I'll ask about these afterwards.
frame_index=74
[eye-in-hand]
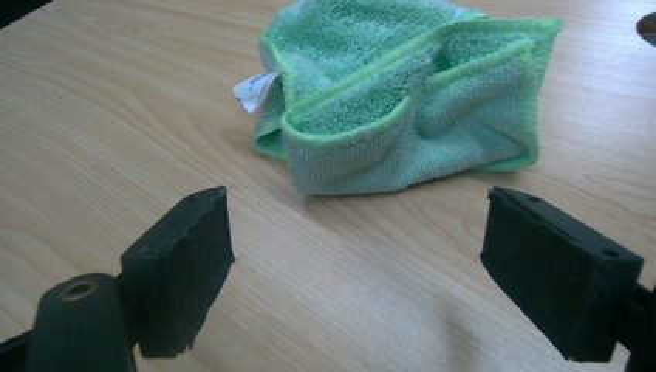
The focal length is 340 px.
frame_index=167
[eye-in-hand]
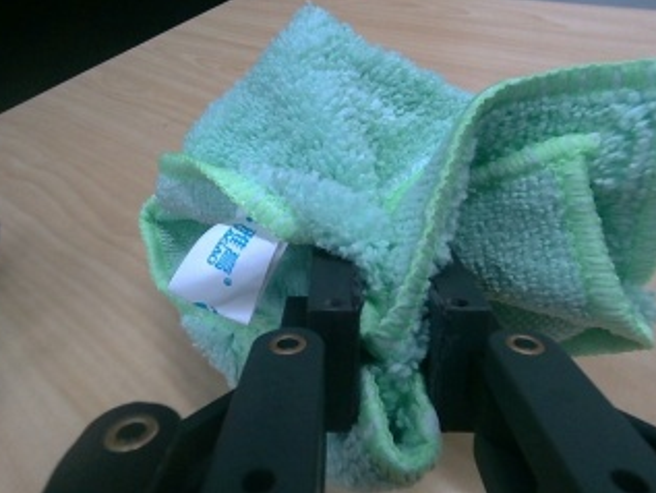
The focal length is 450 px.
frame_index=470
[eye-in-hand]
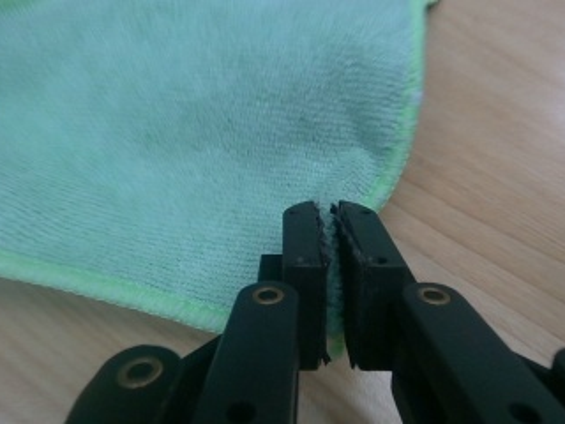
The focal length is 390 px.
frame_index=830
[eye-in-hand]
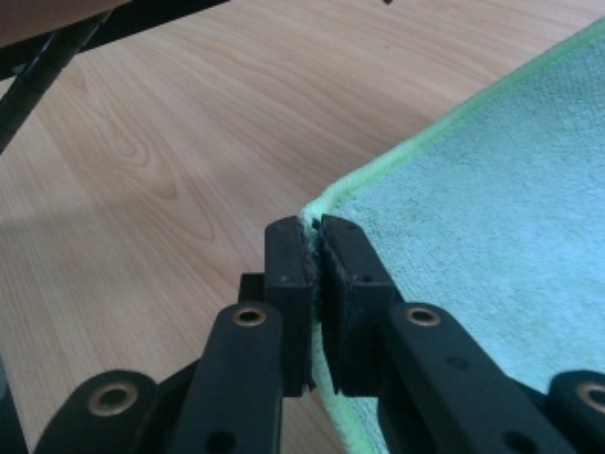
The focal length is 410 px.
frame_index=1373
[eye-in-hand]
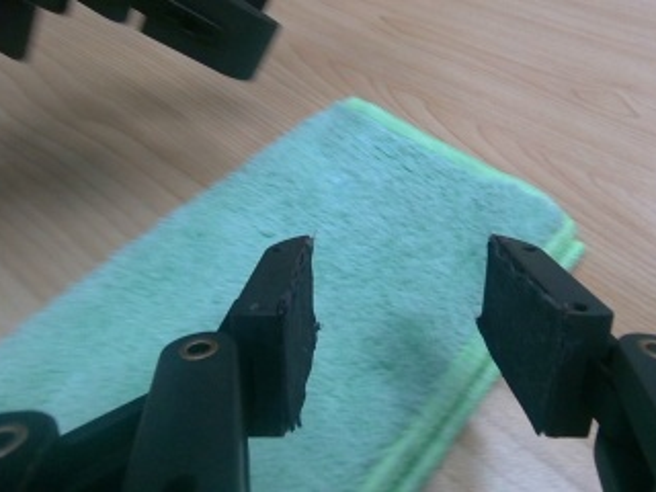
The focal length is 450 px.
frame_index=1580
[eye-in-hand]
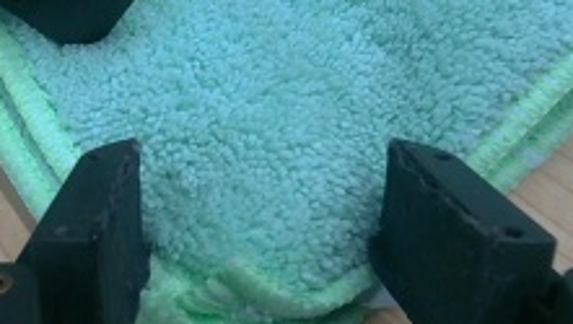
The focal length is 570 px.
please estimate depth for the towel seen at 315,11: About 0.127 metres from the camera.
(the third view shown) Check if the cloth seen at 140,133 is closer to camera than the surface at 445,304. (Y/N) N
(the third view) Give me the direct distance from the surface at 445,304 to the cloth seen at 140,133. Around 0.116 metres.
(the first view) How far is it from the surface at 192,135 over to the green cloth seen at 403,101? Approximately 0.133 metres.
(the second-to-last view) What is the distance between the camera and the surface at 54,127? 0.235 metres or so.
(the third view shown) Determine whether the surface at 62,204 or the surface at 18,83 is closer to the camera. The surface at 62,204.
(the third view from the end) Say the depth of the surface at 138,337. It's about 0.164 metres away.
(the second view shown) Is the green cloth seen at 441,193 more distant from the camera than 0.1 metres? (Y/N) N
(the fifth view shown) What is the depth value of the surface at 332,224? 0.169 metres, roughly.
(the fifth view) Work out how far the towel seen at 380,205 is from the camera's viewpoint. That's 0.172 metres.
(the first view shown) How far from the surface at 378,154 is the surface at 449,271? Just about 0.057 metres.
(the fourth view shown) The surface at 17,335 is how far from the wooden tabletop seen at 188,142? approx 0.140 metres
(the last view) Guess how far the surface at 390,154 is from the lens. The surface at 390,154 sits about 0.090 metres away.
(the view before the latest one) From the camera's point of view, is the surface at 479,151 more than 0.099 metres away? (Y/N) Y
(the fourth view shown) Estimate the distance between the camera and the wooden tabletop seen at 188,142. Depth: 0.252 metres.
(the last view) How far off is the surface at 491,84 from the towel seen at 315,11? They're about 0.043 metres apart.
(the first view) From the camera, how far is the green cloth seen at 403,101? About 0.141 metres.
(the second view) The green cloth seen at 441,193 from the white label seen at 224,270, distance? About 0.050 metres.
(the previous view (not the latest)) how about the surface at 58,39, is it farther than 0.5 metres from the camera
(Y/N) N
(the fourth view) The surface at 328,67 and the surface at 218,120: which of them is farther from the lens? The surface at 328,67 is the farther one.
